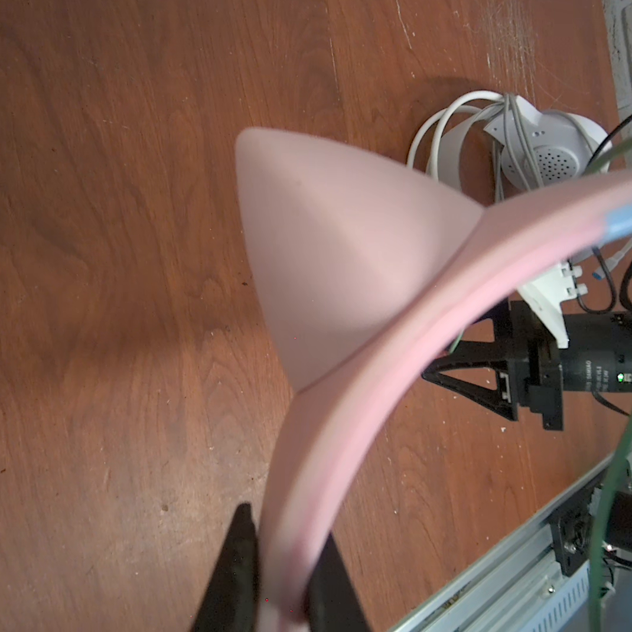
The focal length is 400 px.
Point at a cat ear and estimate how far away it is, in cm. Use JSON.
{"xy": [354, 229], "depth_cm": 6.7}
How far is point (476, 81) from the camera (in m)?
0.47
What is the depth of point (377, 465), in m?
0.35
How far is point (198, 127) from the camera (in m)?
0.29
